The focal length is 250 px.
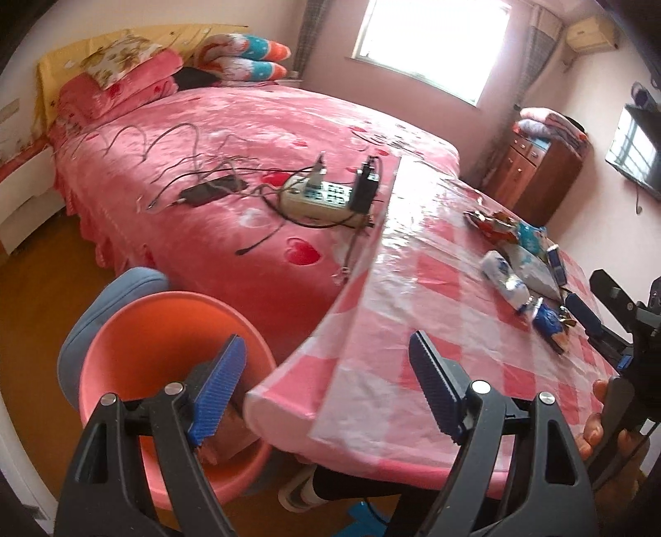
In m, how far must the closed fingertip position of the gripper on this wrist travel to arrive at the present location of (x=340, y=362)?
0.05

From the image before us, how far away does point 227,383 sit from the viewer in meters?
0.09

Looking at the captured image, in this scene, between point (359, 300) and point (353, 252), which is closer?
point (359, 300)

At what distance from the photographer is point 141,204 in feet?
1.28

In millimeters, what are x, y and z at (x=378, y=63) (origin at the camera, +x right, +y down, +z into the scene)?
(547, -2191, 1996)

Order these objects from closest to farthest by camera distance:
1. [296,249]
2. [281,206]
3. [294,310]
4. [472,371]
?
[472,371] < [294,310] < [296,249] < [281,206]

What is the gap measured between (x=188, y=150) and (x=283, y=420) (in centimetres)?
68.0

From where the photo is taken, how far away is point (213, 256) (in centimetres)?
34.9

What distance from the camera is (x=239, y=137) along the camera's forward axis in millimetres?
672

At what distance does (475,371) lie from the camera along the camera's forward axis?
0.18m

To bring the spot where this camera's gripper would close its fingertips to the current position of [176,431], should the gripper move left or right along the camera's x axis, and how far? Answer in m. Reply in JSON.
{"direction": "left", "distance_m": 0.041}

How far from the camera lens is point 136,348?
8.90 inches

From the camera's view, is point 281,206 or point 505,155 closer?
point 281,206

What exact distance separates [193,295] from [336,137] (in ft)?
2.50

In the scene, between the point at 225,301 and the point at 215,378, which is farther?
the point at 225,301

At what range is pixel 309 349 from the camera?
8.08 inches

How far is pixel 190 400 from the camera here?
6.5 cm

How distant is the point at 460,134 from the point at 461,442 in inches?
112.11

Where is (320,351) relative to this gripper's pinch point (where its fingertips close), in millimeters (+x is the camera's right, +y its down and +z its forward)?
(-5, 32, 70)

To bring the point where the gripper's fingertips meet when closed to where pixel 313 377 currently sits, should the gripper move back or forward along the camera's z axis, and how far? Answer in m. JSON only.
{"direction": "forward", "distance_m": 0.045}

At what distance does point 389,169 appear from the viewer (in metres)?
0.68

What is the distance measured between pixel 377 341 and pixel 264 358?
112 mm

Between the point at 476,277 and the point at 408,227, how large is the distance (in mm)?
109

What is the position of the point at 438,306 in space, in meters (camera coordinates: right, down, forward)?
(0.108, 0.036, 0.227)

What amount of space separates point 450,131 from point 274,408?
2.83 metres

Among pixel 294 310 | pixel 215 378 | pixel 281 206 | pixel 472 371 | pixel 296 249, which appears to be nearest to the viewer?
pixel 215 378

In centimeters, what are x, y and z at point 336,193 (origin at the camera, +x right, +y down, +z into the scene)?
(1.9, -14.8, 47.5)
